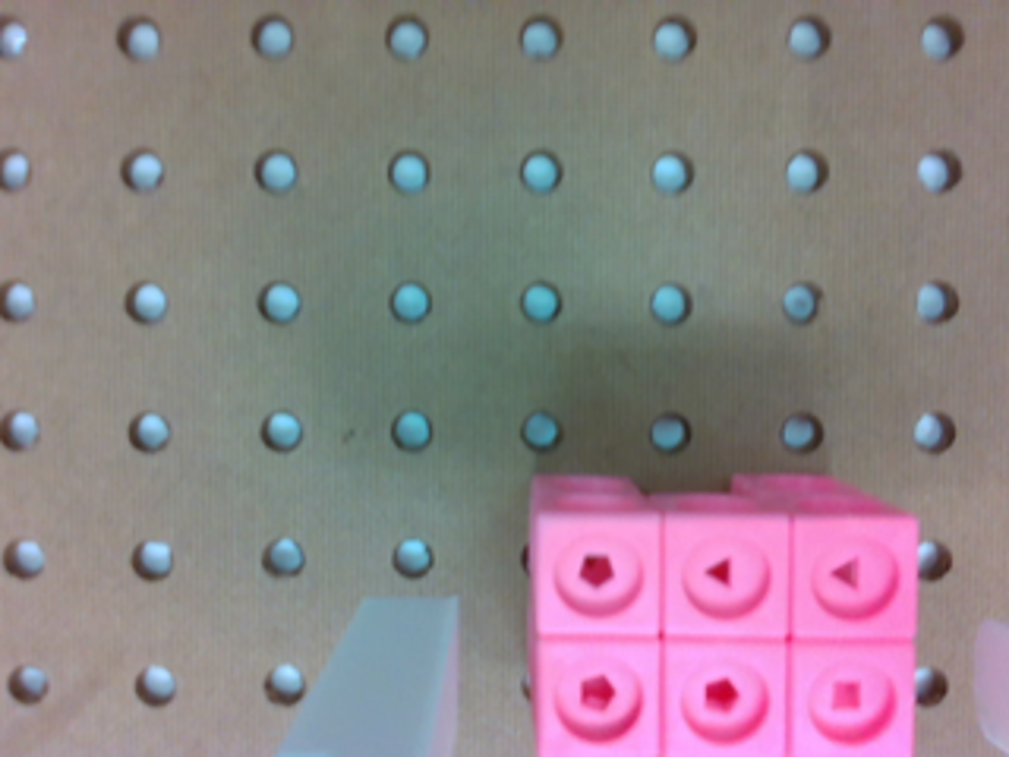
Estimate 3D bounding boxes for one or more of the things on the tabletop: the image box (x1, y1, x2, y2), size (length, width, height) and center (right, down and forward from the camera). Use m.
- pink plastic block: [530, 476, 662, 637]; [0.020, 0.020, 0.040]; [0.014, 0.029, 0.169] m

